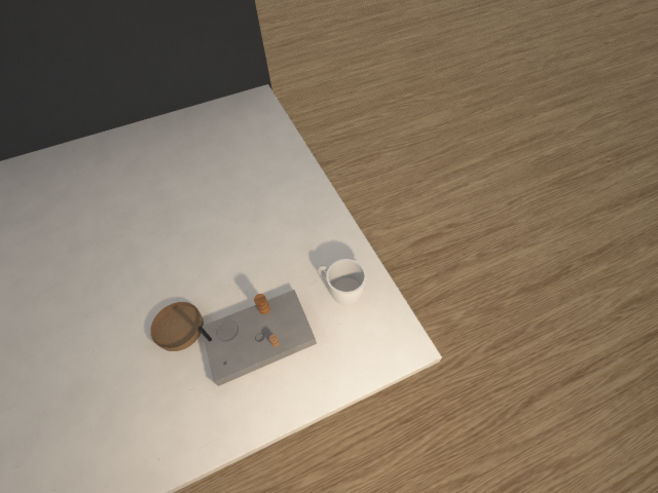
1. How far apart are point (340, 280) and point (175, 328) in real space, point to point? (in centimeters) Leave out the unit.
34
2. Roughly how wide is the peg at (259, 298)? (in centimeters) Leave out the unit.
2
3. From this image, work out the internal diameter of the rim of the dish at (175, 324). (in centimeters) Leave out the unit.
9
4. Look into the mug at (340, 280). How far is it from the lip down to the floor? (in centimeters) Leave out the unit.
6
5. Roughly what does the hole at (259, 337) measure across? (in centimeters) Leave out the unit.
2
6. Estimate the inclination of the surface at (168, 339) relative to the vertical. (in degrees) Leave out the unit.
90
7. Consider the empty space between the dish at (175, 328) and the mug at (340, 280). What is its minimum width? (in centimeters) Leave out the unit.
25
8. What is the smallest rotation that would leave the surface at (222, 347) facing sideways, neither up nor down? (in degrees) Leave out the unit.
89
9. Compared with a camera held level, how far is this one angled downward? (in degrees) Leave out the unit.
55
